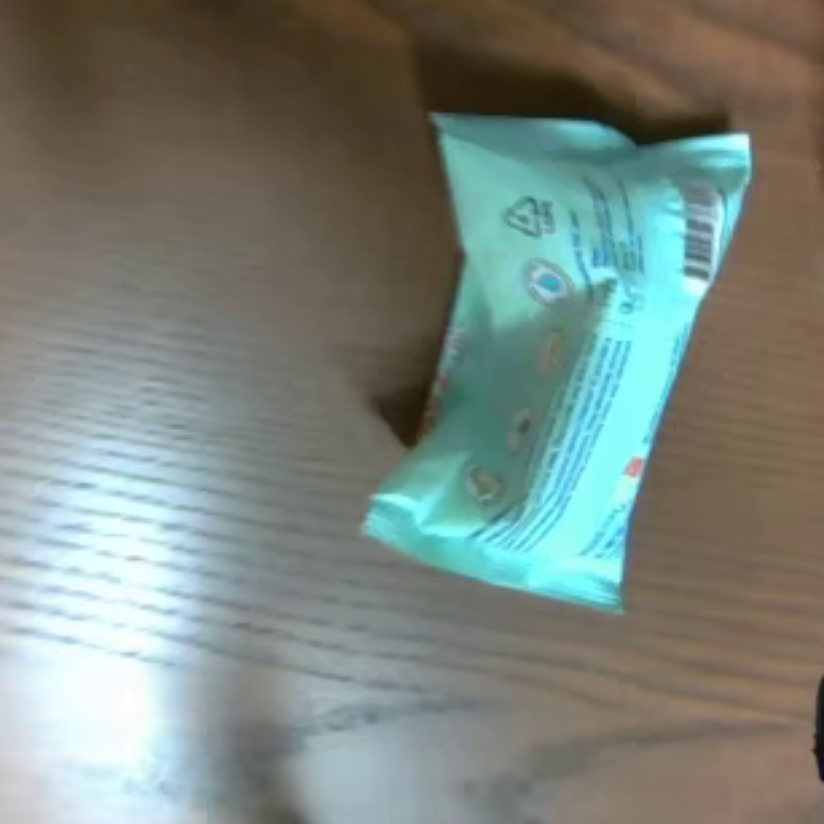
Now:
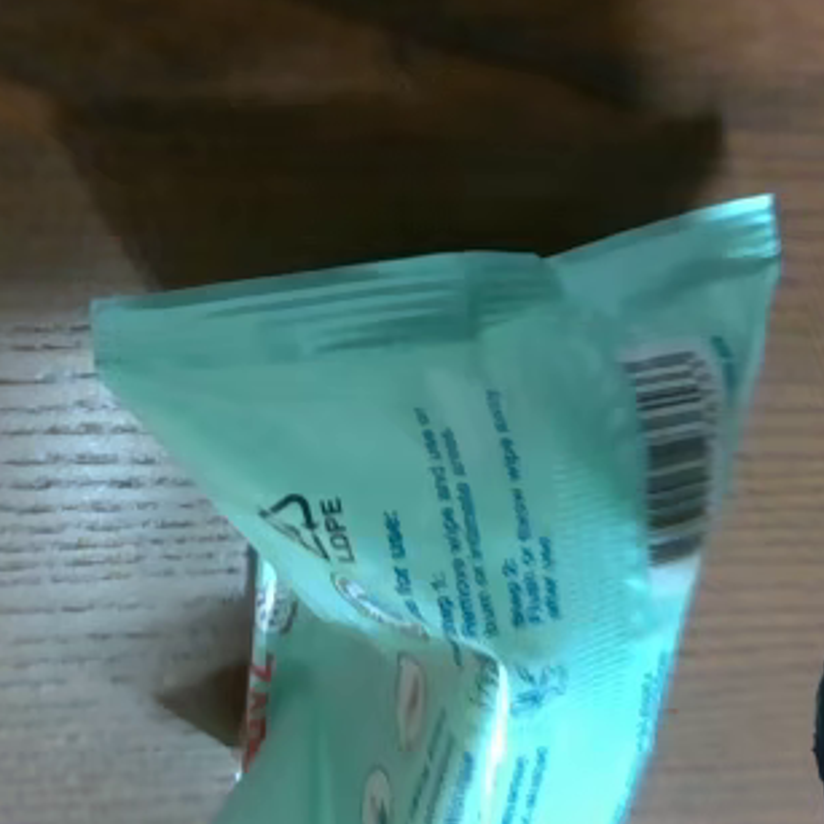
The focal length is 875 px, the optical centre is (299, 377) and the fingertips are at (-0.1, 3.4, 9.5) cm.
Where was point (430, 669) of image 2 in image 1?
[566, 318]
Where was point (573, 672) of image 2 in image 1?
[647, 303]
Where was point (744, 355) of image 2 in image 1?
[730, 205]
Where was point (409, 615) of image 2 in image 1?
[571, 269]
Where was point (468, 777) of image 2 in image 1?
[593, 346]
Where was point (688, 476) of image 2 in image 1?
[704, 240]
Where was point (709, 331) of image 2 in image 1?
[718, 185]
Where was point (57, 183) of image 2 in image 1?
[403, 78]
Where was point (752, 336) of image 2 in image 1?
[733, 197]
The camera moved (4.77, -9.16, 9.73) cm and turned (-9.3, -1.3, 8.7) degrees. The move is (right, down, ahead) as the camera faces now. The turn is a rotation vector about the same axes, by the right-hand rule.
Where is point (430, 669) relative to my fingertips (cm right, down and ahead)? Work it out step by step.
Same point in image 1: (566, 318)
Lens distortion: small
With the camera's turn undone = (566, 318) rotated by (9.3, 1.3, -8.7) degrees = (572, 129)
Disparity in y = 129 - 669 = -540 px
Pixels from centre = 129 - 377 = -248 px
Depth = (focal length * move down - pixels from centre * move ahead) / disparity = (875 * (-9.16) - (-248) * 9.73) / (-540) = (-8015 - (-2413.04)) / (-540) = -5601.96 / (-540) = 10.4 cm
Right of the camera = (x - centre x) * depth / focal length = (430 - 299) * 10.4 / 875 = 1.6 cm
Down from the camera = (y - centre y) * depth / focal length = (669 - 377) * 10.4 / 875 = 3.5 cm
From the fingertips = (right, down, depth) - fingertips = (1.6, 3.5, 10.4) - (-0.1, 3.4, 9.5) = (1.7, 0.1, 0.9) cm
If I closed now, would that point be between the fingertips? maybe
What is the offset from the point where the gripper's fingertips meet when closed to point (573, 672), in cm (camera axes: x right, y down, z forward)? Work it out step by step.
Same point in image 1: (647, 303)
Lens distortion: small
With the camera's turn undone = (647, 303) rotated by (9.3, 1.3, -8.7) degrees = (655, 99)
Disparity in y = 99 - 672 = -573 px
Pixels from centre = 99 - 377 = -278 px
Depth = (focal length * move down - pixels from centre * move ahead) / disparity = (875 * (-9.16) - (-278) * 9.73) / (-573) = (-8015 - (-2704.94)) / (-573) = -5310.06 / (-573) = 9.3 cm
Right of the camera = (x - centre x) * depth / focal length = (573 - 299) * 9.3 / 875 = 2.9 cm
Down from the camera = (y - centre y) * depth / focal length = (672 - 377) * 9.3 / 875 = 3.1 cm
From the fingertips = (right, down, depth) - fingertips = (2.9, 3.1, 9.3) - (-0.1, 3.4, 9.5) = (3.0, -0.3, -0.2) cm
If I closed now, would that point be between the fingertips? maybe
